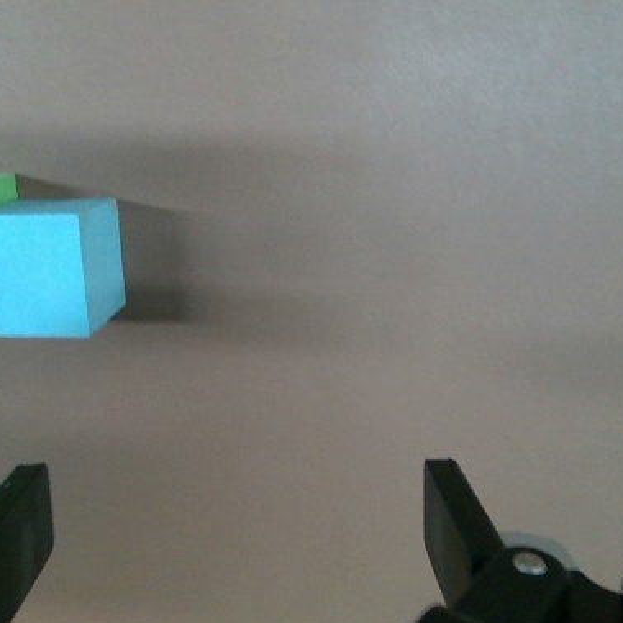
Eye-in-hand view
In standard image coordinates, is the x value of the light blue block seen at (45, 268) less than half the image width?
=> yes
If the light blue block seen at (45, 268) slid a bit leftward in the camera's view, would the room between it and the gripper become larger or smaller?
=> larger
